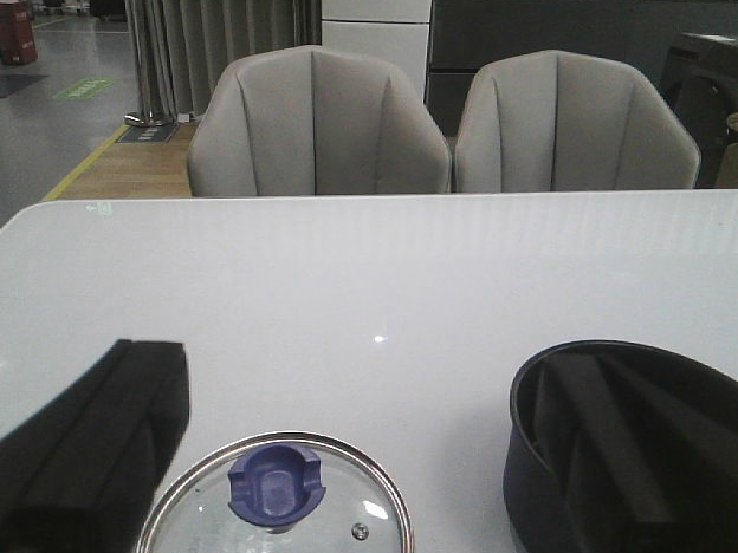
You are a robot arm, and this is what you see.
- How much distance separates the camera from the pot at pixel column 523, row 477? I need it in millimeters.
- 356 mm
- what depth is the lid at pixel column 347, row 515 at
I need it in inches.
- 15.8 in
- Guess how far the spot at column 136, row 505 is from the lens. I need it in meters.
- 0.082 m
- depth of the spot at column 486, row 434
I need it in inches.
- 18.4 in
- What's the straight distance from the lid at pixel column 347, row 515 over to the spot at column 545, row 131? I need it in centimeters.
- 98.7 cm
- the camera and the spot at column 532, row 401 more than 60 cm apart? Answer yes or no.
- no
